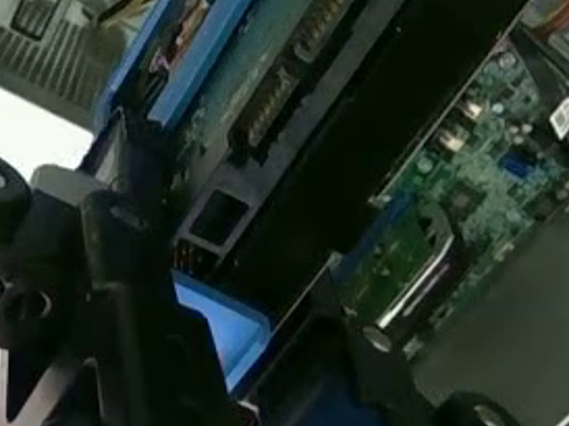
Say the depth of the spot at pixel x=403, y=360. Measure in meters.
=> 0.127 meters.
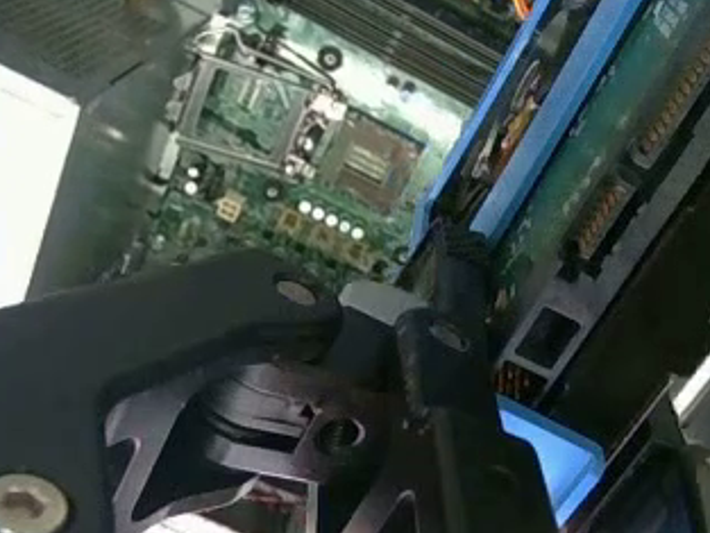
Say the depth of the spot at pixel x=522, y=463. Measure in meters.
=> 0.090 meters.
